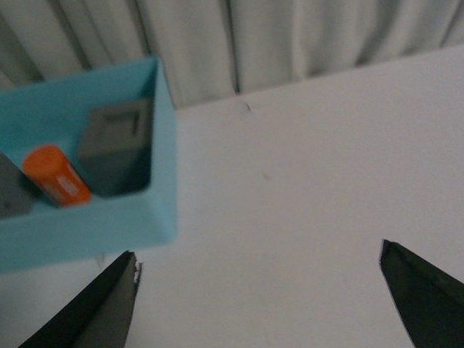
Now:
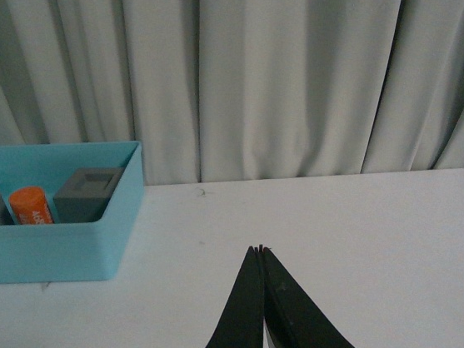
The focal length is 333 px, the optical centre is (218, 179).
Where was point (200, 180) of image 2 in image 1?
[238, 89]
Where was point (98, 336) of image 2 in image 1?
[182, 315]
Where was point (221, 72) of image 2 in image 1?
out of view
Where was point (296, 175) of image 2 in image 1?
[358, 60]
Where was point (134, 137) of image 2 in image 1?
[148, 50]
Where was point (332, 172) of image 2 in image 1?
[404, 50]
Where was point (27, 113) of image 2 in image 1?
[4, 45]
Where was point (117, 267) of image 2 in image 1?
[176, 225]
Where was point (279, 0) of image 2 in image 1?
out of view
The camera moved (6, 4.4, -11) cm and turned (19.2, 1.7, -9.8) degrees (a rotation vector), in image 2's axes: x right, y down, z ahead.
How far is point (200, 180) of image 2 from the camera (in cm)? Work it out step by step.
In image 1: (238, 89)
Lens distortion: small
Corrected for the turn = (238, 89) rotated by (-19.2, -1.7, 9.8) degrees = (233, 206)
Parallax in x = 233 - 200 = 33 px
Pixels from centre = 233 - 218 = 15 px
Depth = (focal length · move right - pixels from centre · move ahead) / parallax = (333 · 6 - 15 · (-11)) / 33 = (1998 - (-165)) / 33 = 2163 / 33 = 65.5 cm
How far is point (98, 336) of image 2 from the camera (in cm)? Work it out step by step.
In image 1: (182, 315)
Lens distortion: small
Corrected for the turn = (182, 315) rotated by (-19.2, -1.7, 9.8) degrees = (123, 461)
Parallax in y = 461 - 336 = 125 px
Pixels from centre = 461 - 179 = 282 px
Depth = (focal length · move down - pixels from centre · move ahead) / parallax = (333 · 4.4 - 282 · (-11)) / 125 = (1465.2 - (-3102)) / 125 = 4567.2 / 125 = 36.5 cm
